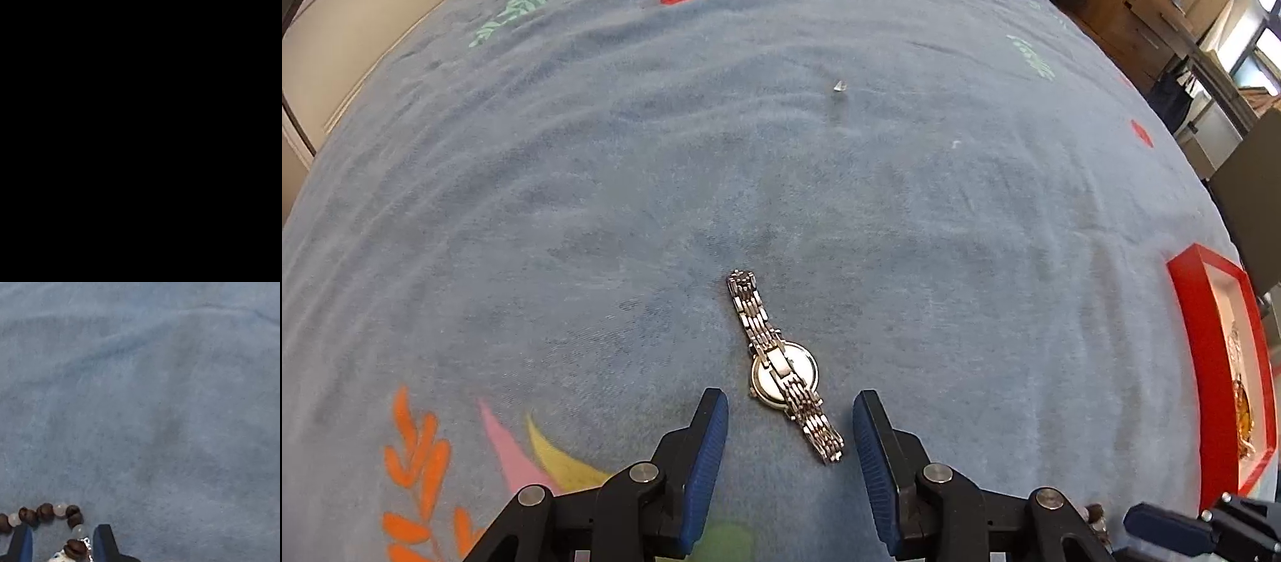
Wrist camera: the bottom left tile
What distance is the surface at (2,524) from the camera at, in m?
0.138 meters
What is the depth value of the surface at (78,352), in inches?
7.4 inches
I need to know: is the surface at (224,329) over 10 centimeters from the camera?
Yep
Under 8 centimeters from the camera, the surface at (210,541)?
Nope
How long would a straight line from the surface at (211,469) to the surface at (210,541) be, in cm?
3.4 centimeters
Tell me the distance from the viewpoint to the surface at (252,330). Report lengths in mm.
182 millimeters
